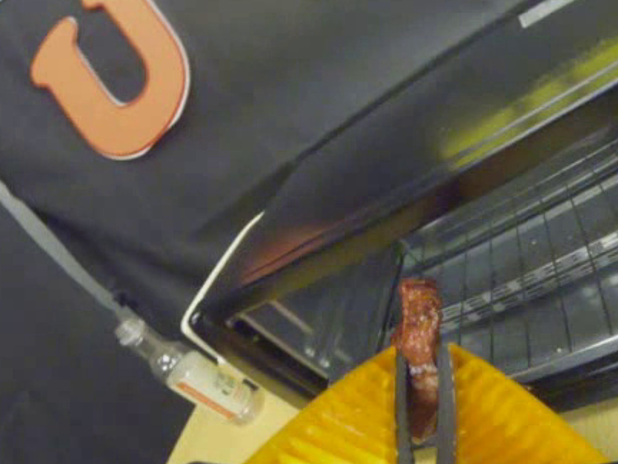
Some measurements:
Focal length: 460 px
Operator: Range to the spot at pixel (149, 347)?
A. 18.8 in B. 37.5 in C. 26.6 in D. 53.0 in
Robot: A
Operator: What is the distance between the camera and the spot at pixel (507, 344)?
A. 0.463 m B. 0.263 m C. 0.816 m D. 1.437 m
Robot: B
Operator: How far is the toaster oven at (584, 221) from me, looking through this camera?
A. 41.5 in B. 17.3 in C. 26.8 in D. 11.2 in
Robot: D
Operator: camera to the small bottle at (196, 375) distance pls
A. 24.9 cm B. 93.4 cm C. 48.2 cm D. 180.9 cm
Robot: C
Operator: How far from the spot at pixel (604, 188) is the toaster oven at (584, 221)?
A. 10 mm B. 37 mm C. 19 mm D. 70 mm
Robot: B
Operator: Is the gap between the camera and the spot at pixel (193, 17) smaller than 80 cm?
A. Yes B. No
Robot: A
